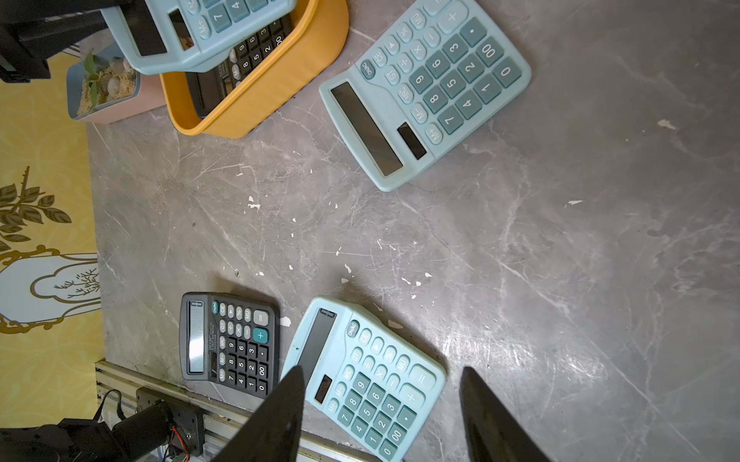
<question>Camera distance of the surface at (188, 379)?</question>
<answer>37.0cm</answer>
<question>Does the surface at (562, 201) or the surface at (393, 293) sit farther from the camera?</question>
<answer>The surface at (393, 293)</answer>
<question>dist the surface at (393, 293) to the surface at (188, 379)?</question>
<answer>33.1cm</answer>
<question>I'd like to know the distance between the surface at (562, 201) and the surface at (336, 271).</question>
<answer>22.5cm</answer>
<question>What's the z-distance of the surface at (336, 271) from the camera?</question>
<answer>30.3cm</answer>
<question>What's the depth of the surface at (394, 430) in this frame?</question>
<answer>25.9cm</answer>
